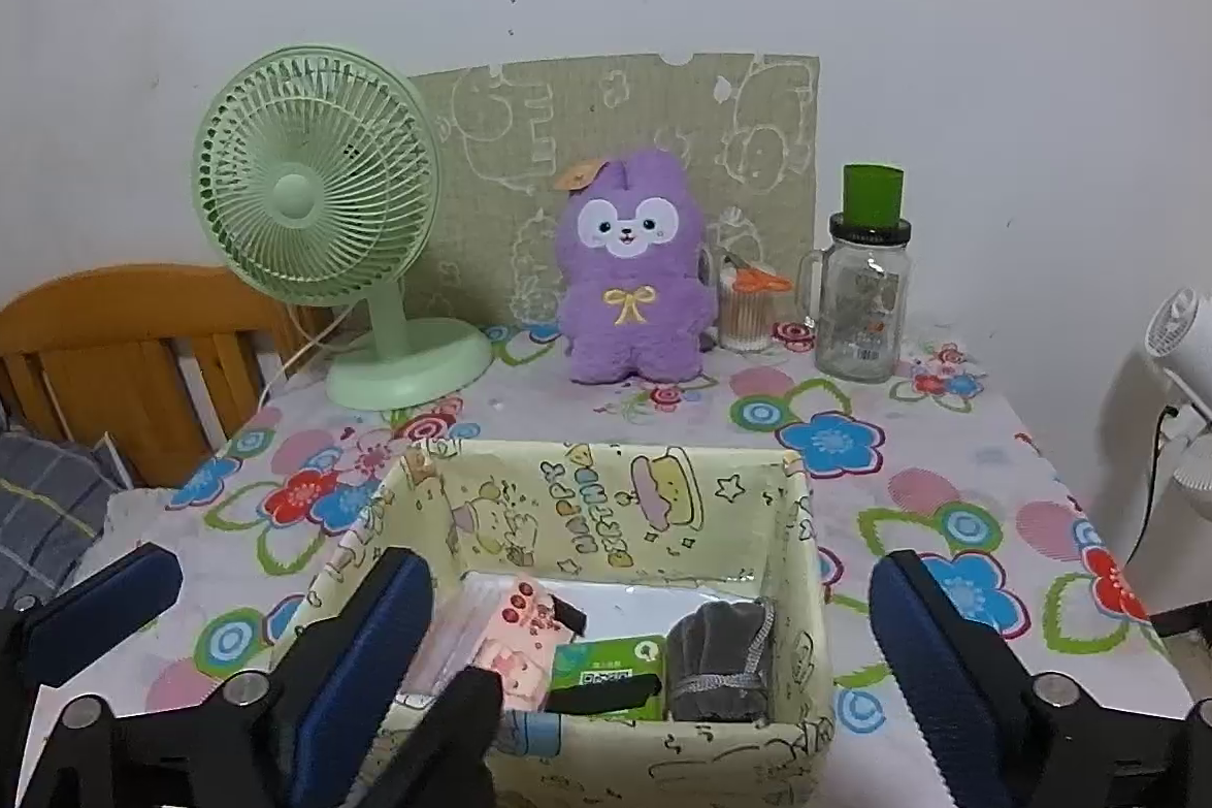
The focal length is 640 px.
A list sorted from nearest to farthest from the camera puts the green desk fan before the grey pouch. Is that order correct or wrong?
Wrong
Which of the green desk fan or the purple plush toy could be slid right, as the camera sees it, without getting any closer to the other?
The purple plush toy
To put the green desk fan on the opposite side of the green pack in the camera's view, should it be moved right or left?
Right
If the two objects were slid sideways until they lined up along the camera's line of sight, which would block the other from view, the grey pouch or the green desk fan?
The grey pouch
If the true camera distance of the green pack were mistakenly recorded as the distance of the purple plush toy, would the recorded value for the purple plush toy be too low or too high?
Too low
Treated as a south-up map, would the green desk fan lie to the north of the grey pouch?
No
